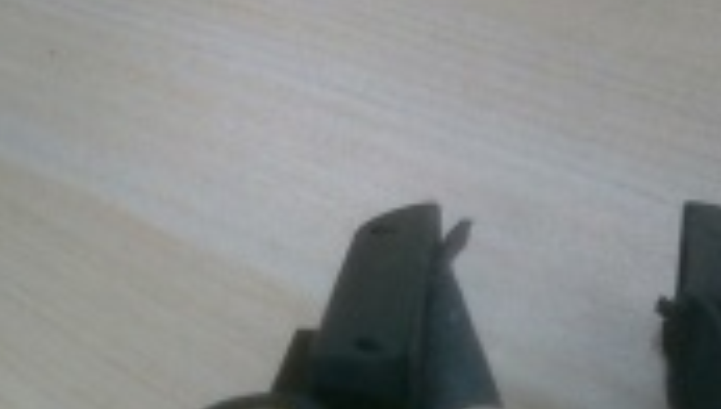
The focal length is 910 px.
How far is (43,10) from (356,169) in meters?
0.078

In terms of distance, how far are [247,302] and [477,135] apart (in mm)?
44

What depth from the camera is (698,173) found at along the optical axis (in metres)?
0.127

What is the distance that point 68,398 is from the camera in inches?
5.82

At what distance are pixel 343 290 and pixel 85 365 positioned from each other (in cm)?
8.1

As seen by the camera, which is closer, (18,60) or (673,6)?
(673,6)

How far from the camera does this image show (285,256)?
0.145 metres

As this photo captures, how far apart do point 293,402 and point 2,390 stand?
3.86 inches

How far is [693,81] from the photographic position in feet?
0.436

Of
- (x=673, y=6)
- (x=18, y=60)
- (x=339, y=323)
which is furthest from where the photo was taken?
(x=18, y=60)

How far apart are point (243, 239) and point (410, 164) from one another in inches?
1.15

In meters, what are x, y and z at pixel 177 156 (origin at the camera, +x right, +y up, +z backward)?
(-0.030, 0.008, -0.160)

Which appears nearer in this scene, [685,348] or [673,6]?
[685,348]

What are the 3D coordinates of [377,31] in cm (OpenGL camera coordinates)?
(0.3, 2.9, -15.6)

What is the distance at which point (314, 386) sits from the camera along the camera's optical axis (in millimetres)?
72

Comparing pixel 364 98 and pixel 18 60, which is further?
pixel 18 60

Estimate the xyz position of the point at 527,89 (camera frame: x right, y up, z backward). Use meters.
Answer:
(0.027, 0.018, -0.142)

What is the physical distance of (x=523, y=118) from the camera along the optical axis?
0.460 feet

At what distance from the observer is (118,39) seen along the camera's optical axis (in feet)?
0.574

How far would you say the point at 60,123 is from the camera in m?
0.172

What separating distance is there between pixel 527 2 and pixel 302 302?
0.201 ft

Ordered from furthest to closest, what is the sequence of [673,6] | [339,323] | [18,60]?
[18,60] → [673,6] → [339,323]

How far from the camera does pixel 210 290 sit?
0.483 ft
